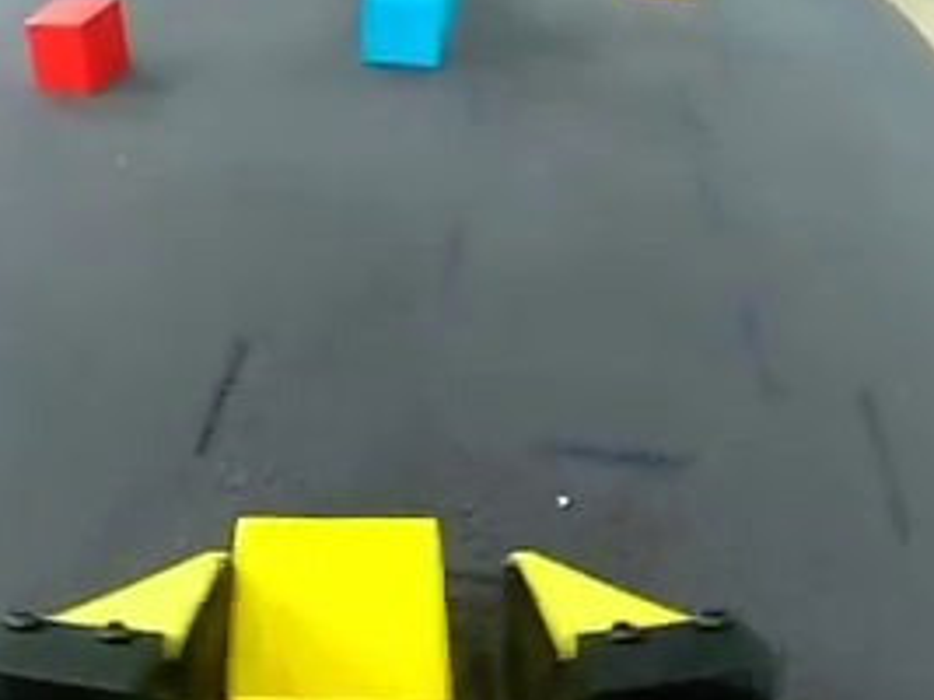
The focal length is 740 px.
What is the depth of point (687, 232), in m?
0.212
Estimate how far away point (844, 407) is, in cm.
16.3
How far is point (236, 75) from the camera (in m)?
0.275
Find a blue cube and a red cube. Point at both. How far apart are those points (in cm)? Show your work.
Blue cube: at (411, 15), depth ≈ 26.8 cm
Red cube: at (82, 57), depth ≈ 25.4 cm
Gap across the image ≈ 12.6 cm
Depth gap = 26.8 − 25.4 = 1.4 cm
Total distance = √(gap across the image² + depth gap²) = √(12.6² + 1.4²) = 12.7 cm
